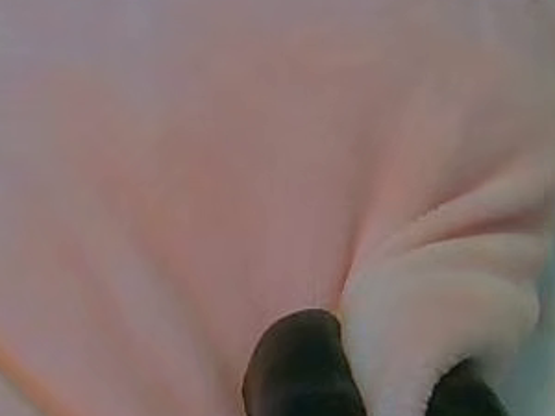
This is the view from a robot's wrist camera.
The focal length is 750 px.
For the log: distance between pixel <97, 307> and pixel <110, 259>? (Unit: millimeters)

8 mm

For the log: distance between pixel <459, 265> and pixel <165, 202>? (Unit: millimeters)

46 mm

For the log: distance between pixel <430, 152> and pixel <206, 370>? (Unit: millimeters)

51 mm

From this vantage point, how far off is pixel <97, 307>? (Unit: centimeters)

10.9 cm

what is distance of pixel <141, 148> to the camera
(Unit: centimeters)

12.2 cm

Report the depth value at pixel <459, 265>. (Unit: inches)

4.1 in

